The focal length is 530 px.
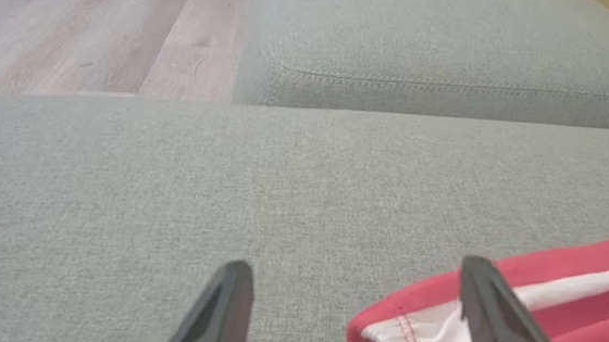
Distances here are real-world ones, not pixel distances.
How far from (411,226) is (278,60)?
14.00 inches

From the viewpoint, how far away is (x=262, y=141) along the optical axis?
0.345m

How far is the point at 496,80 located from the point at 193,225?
0.410m

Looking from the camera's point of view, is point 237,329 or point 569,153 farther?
point 569,153

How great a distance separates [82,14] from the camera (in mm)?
1657

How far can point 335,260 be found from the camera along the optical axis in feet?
0.789

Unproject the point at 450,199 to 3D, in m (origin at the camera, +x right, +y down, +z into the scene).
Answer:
(0.080, 0.015, 0.287)

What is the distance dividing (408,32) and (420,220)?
0.383 metres

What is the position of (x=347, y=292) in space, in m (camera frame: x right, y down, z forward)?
(0.018, 0.052, 0.223)

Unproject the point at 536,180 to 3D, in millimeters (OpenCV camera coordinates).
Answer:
(139, 5, 310)

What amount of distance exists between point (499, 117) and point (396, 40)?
13.9 cm

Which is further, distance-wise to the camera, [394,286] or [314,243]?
[314,243]

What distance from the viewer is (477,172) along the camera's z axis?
317 millimetres

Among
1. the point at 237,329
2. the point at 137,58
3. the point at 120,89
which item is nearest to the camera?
the point at 237,329

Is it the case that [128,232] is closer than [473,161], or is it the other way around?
[128,232]

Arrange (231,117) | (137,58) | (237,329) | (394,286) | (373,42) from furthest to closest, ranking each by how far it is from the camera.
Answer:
(137,58) > (373,42) > (231,117) > (394,286) > (237,329)

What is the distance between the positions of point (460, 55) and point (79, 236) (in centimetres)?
44.8

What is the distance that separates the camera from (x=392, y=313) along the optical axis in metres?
0.165

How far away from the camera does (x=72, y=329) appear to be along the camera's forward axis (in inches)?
8.15

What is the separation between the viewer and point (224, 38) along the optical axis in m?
1.557

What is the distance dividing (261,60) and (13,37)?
114.2 centimetres

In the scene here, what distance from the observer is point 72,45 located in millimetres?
1451

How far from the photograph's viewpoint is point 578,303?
0.196m
